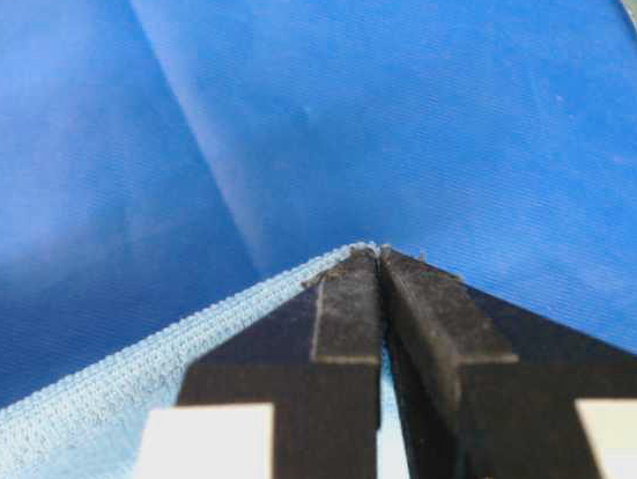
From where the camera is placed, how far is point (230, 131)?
9.81 inches

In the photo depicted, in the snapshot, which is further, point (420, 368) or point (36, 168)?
point (36, 168)

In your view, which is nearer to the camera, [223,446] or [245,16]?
[223,446]

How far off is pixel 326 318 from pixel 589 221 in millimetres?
184

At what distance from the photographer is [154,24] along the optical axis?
9.91 inches

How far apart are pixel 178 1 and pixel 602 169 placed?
0.159 m

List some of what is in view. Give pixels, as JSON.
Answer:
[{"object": "towel", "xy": [74, 422]}]

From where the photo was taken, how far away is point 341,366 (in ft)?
0.285

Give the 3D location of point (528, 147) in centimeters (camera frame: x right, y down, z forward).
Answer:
(7.4, -3.2, 26.4)

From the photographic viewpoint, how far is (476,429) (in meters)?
0.088

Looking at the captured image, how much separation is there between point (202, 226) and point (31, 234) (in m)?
0.053

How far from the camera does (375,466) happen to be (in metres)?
0.077

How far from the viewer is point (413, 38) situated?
26.5 cm

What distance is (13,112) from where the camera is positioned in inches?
9.44

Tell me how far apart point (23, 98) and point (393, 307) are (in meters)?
0.164

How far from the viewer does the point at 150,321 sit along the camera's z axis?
233 millimetres

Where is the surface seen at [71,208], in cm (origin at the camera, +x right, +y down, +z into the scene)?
(-7.8, -1.0, 23.7)

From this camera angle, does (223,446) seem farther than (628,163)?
No
